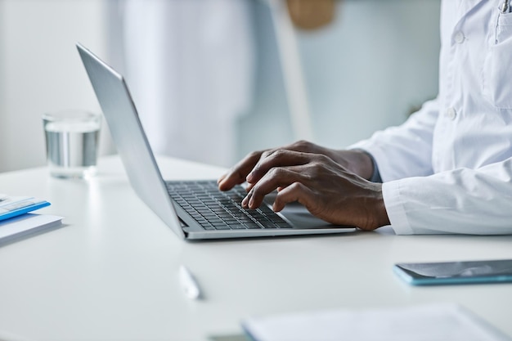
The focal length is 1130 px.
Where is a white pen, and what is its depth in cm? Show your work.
Location: (189, 284)
Edges: (180, 265), (196, 298)
Apparent size = sqrt((196 - 180)**2 + (298 - 265)**2) = 37 px
True size ~ 4.0 cm
Distance = focal length * true size / apparent size = 1130 * 4.0 / 37 = 122.2 cm
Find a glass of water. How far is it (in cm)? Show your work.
Location: (72, 143)
Edges: (70, 110), (74, 177)
Apparent size = sqrt((74 - 70)**2 + (177 - 110)**2) = 67 px
True size ~ 10.5 cm
Distance = focal length * true size / apparent size = 1130 * 10.5 / 67 = 177.1 cm
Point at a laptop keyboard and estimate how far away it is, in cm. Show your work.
Location: (221, 206)
Edges: (168, 190), (291, 227)
Apparent size = sqrt((291 - 168)**2 + (227 - 190)**2) = 128 px
True size ~ 17.1 cm
Distance = focal length * true size / apparent size = 1130 * 17.1 / 128 = 151.0 cm
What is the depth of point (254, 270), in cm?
129.4
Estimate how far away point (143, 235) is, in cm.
142.8
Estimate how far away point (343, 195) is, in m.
1.43
